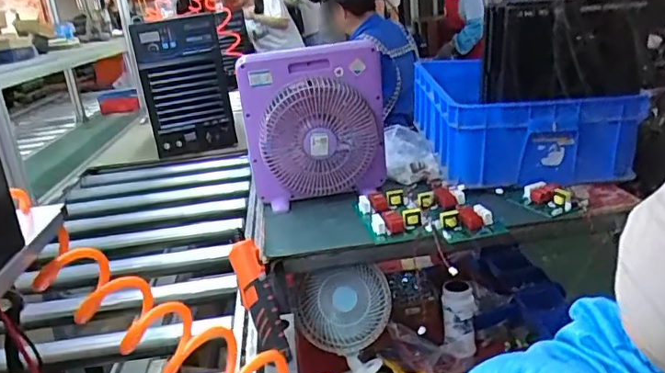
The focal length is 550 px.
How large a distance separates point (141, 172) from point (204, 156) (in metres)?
0.211

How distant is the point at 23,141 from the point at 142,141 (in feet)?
2.489

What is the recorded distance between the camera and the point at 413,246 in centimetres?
104.5

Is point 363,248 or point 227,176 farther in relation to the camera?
point 227,176

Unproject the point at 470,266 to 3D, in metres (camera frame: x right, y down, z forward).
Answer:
(0.382, 0.223, 1.527)

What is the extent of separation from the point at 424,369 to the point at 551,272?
53.47 inches

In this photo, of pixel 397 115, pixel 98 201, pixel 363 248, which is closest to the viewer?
pixel 363 248

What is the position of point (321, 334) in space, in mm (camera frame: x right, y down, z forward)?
(-24, 312, 1152)

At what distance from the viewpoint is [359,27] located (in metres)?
2.018

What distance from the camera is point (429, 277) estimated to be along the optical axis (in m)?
1.518

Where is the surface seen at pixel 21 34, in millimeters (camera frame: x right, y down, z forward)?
(-869, -425, 1500)

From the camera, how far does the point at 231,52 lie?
1860 millimetres

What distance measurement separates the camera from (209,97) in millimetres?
1823

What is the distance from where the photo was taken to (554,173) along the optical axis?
3.923ft

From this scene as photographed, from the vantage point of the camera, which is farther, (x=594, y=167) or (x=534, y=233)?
(x=594, y=167)

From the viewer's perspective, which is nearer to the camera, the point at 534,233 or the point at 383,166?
the point at 534,233

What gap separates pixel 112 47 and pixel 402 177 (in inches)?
52.11

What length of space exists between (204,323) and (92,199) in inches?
30.59

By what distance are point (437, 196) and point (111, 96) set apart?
195.3 cm

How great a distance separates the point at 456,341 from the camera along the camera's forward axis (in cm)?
129.9

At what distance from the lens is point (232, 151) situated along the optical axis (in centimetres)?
185.7

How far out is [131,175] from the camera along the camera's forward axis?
1681mm

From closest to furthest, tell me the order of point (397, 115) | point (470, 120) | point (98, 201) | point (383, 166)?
point (470, 120), point (383, 166), point (98, 201), point (397, 115)
